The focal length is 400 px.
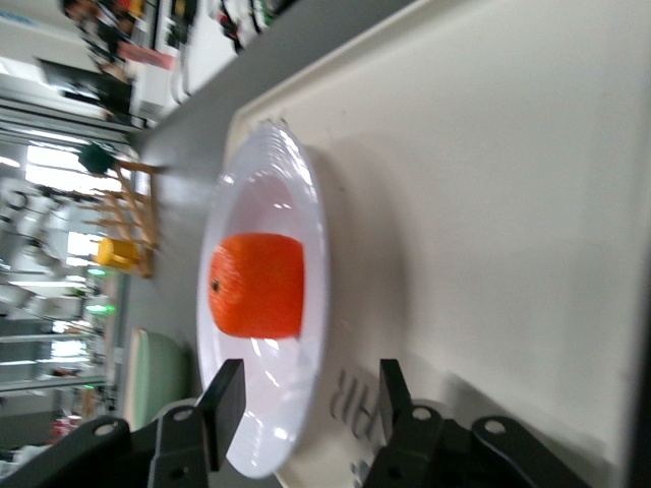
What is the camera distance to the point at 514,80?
0.475 feet

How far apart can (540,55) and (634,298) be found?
87 millimetres

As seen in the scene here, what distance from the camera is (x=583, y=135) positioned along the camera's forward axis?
4.83 inches

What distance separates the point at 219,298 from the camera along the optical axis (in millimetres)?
224

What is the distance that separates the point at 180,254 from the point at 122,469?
1.853 ft

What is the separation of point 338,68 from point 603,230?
18.4 cm

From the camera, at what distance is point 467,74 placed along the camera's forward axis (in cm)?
16.4

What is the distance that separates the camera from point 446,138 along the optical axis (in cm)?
17.1

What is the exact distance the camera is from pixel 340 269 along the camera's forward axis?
0.230 m

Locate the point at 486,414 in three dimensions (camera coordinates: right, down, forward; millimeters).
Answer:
(57, 60, 140)

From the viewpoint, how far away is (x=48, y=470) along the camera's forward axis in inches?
3.60

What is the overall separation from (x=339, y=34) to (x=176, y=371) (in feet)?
1.459

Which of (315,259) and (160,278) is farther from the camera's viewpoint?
(160,278)

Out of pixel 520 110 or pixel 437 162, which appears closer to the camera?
pixel 520 110

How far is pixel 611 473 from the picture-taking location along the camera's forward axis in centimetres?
10.6

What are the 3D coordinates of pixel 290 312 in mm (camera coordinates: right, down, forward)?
(-22, 38, 223)

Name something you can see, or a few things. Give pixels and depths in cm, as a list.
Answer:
- orange (259, 286): 21.5 cm
- plate (270, 194): 28.3 cm
